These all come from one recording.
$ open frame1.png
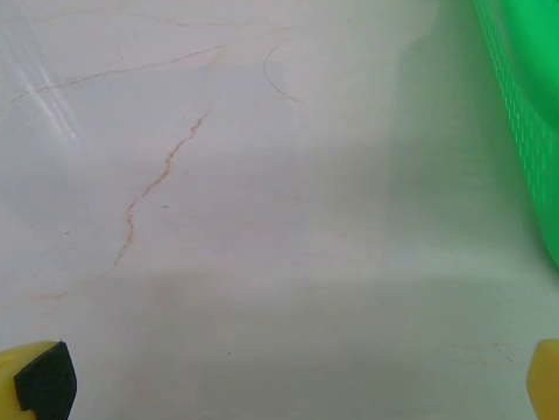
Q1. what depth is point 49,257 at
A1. 20.2 cm

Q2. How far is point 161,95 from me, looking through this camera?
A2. 26.4 cm

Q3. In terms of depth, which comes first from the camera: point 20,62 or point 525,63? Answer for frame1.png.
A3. point 525,63

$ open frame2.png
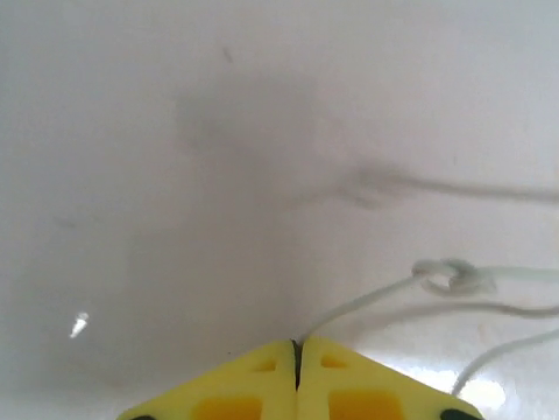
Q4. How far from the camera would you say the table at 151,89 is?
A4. 9.2 cm

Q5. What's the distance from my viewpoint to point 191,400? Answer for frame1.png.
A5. 15.6 cm

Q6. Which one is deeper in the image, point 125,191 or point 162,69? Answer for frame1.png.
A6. point 162,69

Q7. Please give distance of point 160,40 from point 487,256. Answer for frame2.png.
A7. 8.5 cm

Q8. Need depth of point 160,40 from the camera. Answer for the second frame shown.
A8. 9.0 cm

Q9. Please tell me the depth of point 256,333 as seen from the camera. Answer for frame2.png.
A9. 10.3 cm

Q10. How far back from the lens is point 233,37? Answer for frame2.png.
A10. 9.1 cm

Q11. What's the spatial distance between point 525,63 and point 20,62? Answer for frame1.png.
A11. 31.8 cm

